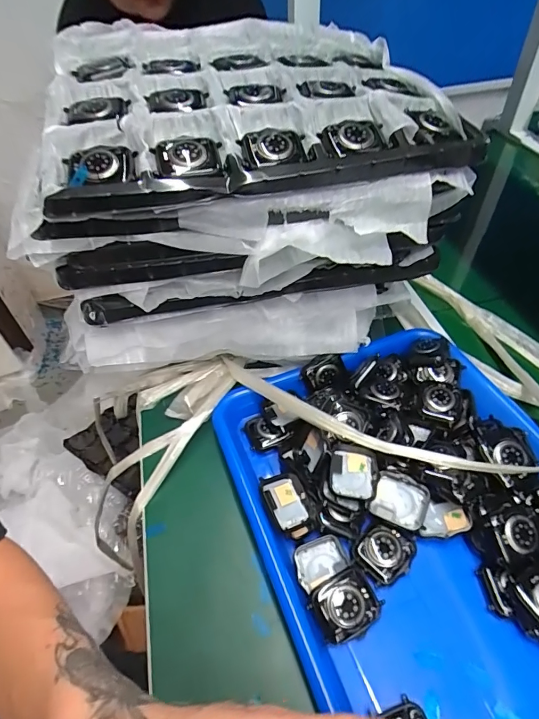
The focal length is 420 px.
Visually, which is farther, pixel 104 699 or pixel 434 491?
pixel 434 491

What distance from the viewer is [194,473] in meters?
0.382

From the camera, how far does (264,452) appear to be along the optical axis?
14.94 inches

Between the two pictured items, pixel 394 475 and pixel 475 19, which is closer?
pixel 394 475

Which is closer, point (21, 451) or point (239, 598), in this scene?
point (239, 598)

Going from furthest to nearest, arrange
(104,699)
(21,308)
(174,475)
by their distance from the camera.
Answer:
(21,308), (174,475), (104,699)

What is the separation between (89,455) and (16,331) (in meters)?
0.693

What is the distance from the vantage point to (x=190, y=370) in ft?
1.443

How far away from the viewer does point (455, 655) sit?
275 mm

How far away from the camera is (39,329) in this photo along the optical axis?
150.0cm

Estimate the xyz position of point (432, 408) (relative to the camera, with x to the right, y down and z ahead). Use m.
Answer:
(0.142, 0.042, 0.368)

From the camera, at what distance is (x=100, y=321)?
0.339 meters

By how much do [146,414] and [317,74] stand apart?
0.339 meters

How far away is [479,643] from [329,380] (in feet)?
0.740

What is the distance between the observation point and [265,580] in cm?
31.6

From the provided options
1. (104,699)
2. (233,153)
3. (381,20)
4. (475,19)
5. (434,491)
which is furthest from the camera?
(475,19)

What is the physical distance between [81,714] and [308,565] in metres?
0.170

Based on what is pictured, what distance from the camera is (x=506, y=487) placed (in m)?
0.323

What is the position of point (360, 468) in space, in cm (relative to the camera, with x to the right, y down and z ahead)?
(7.3, 8.7, 33.8)

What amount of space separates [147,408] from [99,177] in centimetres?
22.2

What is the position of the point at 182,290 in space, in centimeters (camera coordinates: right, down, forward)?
(-7.0, -5.6, 34.0)

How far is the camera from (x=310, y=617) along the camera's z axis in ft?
0.935

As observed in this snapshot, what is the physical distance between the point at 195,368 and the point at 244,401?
0.244 ft
